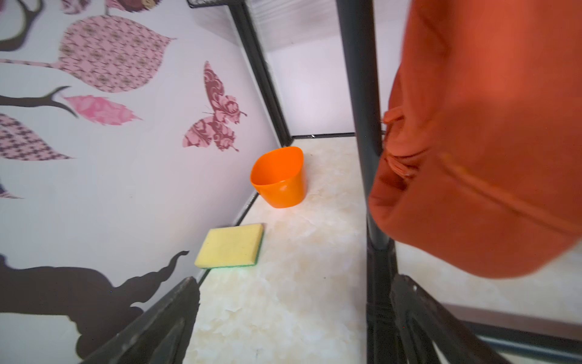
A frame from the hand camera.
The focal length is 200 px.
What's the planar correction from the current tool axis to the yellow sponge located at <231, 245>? Left: 0.109 meters, down: 0.179 meters.
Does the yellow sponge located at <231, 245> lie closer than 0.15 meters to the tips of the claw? Nope.
